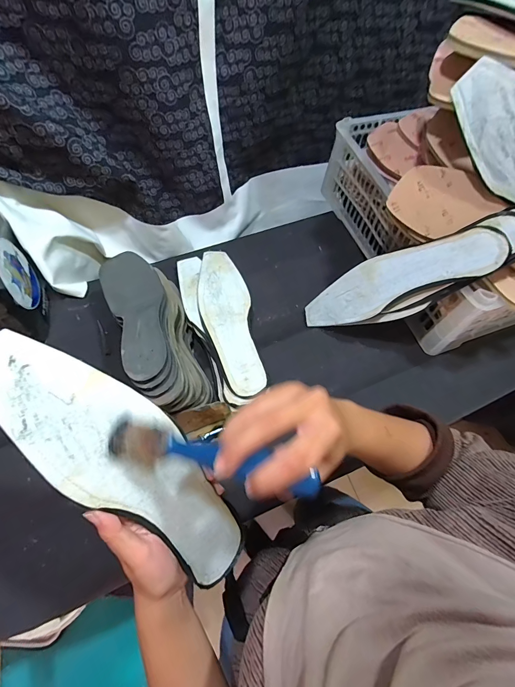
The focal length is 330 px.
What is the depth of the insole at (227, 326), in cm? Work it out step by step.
Endpoints: (215, 251), (246, 401)
Physical size: about 25.5 cm
Apparent size = sqrt((246 - 215)^2 + (401 - 251)^2) = 153 px
Distance from the camera = focal length * physical size / apparent size = 330 * 25.5 / 153 = 55.0 cm
